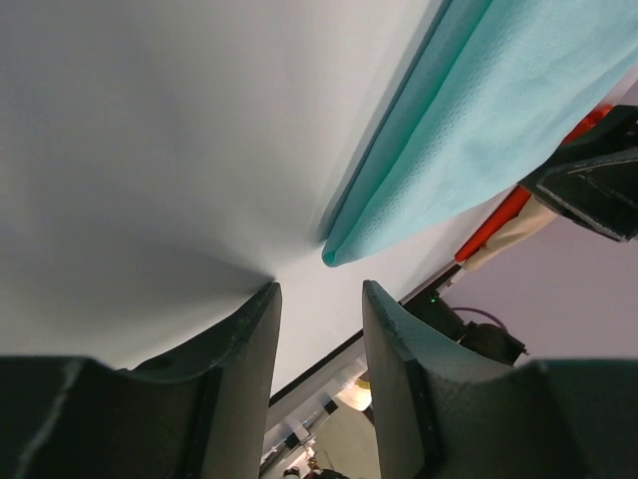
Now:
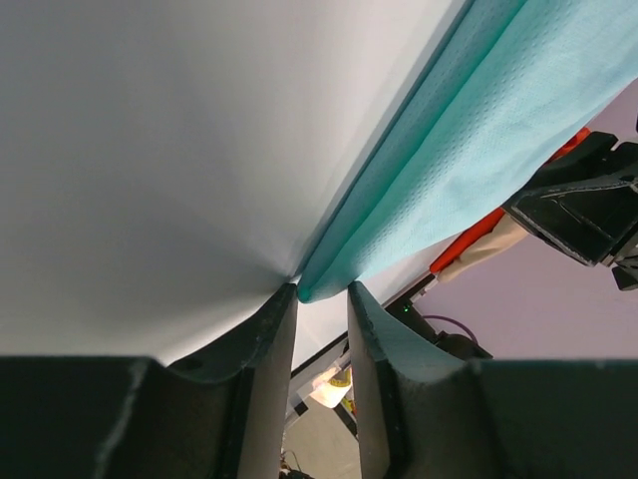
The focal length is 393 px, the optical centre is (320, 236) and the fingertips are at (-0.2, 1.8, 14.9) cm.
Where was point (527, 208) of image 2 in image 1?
[554, 185]
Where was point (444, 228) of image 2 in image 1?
[466, 195]
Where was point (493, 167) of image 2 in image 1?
[514, 129]
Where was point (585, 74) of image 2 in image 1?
[604, 23]
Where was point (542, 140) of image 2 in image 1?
[565, 100]
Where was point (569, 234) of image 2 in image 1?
[600, 209]
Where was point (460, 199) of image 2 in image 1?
[481, 163]
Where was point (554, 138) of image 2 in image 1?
[578, 98]
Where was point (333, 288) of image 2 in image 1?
[353, 255]
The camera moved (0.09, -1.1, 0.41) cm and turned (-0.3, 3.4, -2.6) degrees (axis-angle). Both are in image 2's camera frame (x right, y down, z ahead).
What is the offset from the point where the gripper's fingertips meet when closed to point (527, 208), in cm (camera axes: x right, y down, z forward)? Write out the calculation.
Match in image 1: (554, 185)
Lens distortion: small
Without the rotation = (554, 185) rotated by (0.3, -3.4, 2.6) degrees = (526, 194)
Parallax in y = 194 - 208 = -14 px
Pixels from centre = 194 - 236 = -42 px
Depth = (focal length × move down - pixels from centre × move ahead) / parallax = (393 × (-1.1) - (-42) × 0.41) / (-14) = (-432.3 - (-17.22)) / (-14) = -415.08 / (-14) = 29.6 cm
Right of the camera ≈ 15.8 cm
Down from the camera ≈ -2.1 cm
Offset = (right, down, depth) - fingertips = (15.8, -2.1, 29.6) - (-0.2, 1.8, 14.9) = (16.0, -3.9, 14.7) cm
If I closed now, would that point be between the fingertips? no
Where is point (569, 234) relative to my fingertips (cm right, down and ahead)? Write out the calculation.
Match in image 1: (600, 209)
Lens distortion: small
Without the rotation = (600, 209) rotated by (0.3, -3.4, 2.6) degrees = (567, 220)
Parallax in y = 220 - 234 = -14 px
Pixels from centre = 220 - 236 = -16 px
Depth = (focal length × move down - pixels from centre × move ahead) / parallax = (393 × (-1.1) - (-16) × 0.41) / (-14) = (-432.3 - (-6.56)) / (-14) = -425.74 / (-14) = 30.4 cm
Right of the camera ≈ 19.6 cm
Down from the camera ≈ -0.1 cm
Offset = (right, down, depth) - fingertips = (19.6, -0.1, 30.4) - (-0.2, 1.8, 14.9) = (19.8, -1.9, 15.5) cm
If I closed now, would that point be between the fingertips? no
